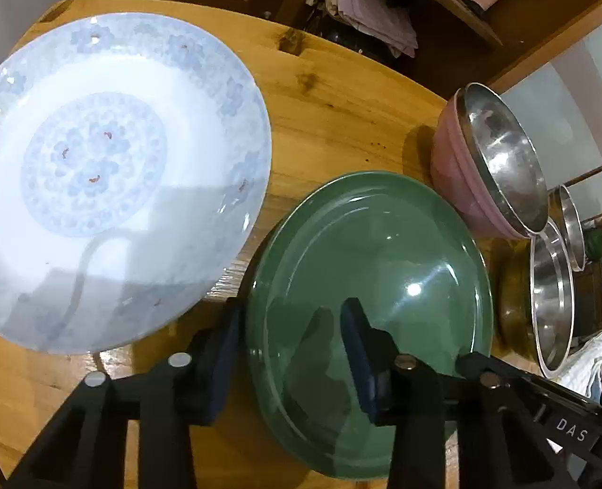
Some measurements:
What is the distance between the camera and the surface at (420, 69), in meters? 0.664 meters
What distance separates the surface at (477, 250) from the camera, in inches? 6.9 inches
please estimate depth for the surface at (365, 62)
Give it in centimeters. 21.8 centimeters
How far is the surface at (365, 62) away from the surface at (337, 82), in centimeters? 5.5 centimeters
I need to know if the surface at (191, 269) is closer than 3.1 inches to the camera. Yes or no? no
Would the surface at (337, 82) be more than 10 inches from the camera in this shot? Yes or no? no
